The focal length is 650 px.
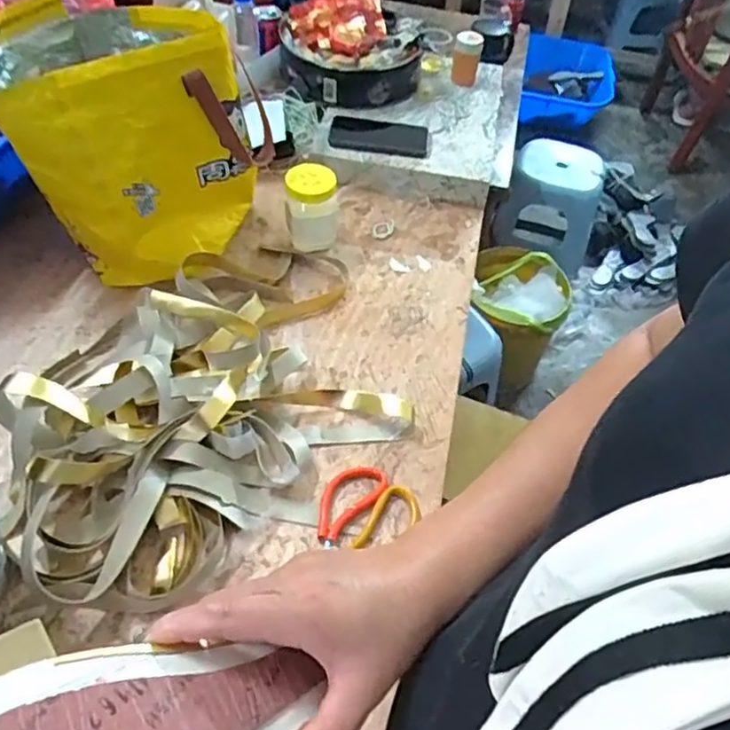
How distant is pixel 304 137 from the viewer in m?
1.123

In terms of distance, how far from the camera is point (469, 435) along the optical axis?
1.151 metres

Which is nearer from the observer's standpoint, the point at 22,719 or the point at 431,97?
the point at 22,719

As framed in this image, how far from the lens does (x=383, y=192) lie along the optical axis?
107.2 centimetres

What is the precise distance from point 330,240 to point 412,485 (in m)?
0.416

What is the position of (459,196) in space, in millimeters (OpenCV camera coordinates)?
(155, -278, 1063)

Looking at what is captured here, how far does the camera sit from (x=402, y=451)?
767 millimetres

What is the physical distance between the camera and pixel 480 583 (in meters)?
0.343

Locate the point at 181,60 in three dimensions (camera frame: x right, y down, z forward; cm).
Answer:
(-22.0, -36.5, 78.8)

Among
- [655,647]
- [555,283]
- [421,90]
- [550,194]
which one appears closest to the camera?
[655,647]

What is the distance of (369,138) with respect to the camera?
1.094 metres

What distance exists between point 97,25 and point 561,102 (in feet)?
6.358

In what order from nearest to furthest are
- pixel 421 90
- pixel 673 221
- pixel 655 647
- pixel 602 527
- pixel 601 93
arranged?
pixel 655 647 < pixel 602 527 < pixel 421 90 < pixel 673 221 < pixel 601 93

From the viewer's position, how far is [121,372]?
71.6 cm

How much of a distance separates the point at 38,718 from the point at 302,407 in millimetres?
549

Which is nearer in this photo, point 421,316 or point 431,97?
point 421,316

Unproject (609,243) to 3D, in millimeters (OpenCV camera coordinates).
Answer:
(782, -388, 2041)

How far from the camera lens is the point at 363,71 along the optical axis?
1.129 metres

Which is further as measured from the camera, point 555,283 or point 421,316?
point 555,283

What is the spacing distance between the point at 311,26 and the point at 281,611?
3.702ft

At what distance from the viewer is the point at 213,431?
715mm

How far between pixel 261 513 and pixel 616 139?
2322 millimetres

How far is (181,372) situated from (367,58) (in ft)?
2.232
